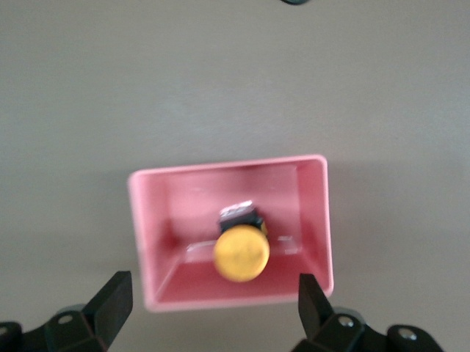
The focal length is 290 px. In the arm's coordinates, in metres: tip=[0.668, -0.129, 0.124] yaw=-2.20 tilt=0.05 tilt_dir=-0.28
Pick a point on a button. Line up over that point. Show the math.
Button: at (241, 253)
Where the gripper would land: (221, 257)
Offset right in the picture ≈ 0.014 m
Offset up in the picture ≈ 0.003 m
Picture right, in the arm's axes = (cos(yaw), sin(yaw)) = (cos(-2.20), sin(-2.20)) = (-0.589, -0.808)
Picture up, in the arm's axes = (-sin(yaw), cos(yaw)) = (0.808, -0.589)
Move = offset right × picture right + offset up × picture up = 0.014 × (-0.589, -0.808) + 0.003 × (0.808, -0.589) = (-0.006, -0.013) m
Goal = tip + move = (0.668, -0.129) + (-0.006, -0.013) = (0.662, -0.142) m
Length of the move = √((-0.006)² + (-0.013)²) = 0.014 m
Already lined up (within 0.02 m)? 0.014 < 0.02, so yes
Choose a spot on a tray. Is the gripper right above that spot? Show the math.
Tray: at (158, 228)
Where the gripper would land: (221, 257)
Offset right in the picture ≈ -0.058 m
Offset up in the picture ≈ 0.010 m
Picture right, in the arm's axes = (cos(yaw), sin(yaw)) = (cos(-2.20), sin(-2.20)) = (-0.589, -0.808)
Picture up, in the arm's axes = (-sin(yaw), cos(yaw)) = (0.808, -0.589)
Move = offset right × picture right + offset up × picture up = -0.058 × (-0.589, -0.808) + 0.010 × (0.808, -0.589) = (0.042, 0.041) m
Goal = tip + move = (0.668, -0.129) + (0.042, 0.041) = (0.710, -0.088) m
Length of the move = √(0.042² + 0.041²) = 0.059 m
Lined up (within 0.02 m)? 0.059 ≥ 0.02, so no
